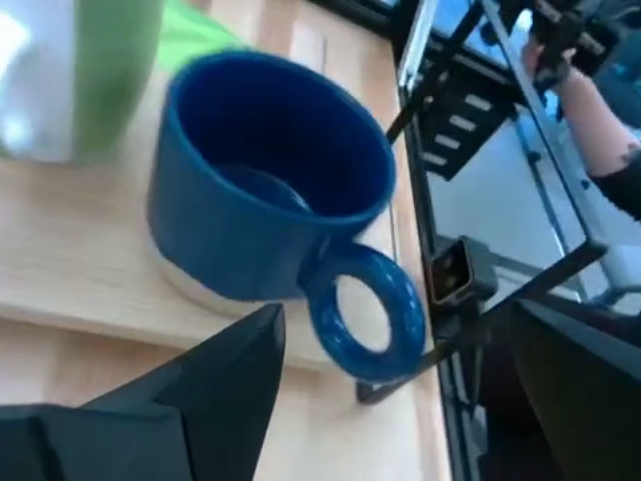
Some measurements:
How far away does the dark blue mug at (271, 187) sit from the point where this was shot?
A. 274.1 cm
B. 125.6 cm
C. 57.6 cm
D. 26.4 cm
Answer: D.
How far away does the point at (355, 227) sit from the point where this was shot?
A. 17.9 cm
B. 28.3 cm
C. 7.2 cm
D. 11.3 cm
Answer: A.
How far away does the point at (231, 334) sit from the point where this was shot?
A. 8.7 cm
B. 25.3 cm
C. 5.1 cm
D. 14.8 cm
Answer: A.
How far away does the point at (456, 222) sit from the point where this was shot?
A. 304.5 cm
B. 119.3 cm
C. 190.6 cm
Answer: C.
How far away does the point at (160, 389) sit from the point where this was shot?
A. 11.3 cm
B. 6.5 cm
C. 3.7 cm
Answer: B.
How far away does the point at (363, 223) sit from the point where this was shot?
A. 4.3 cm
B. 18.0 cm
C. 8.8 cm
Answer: B.
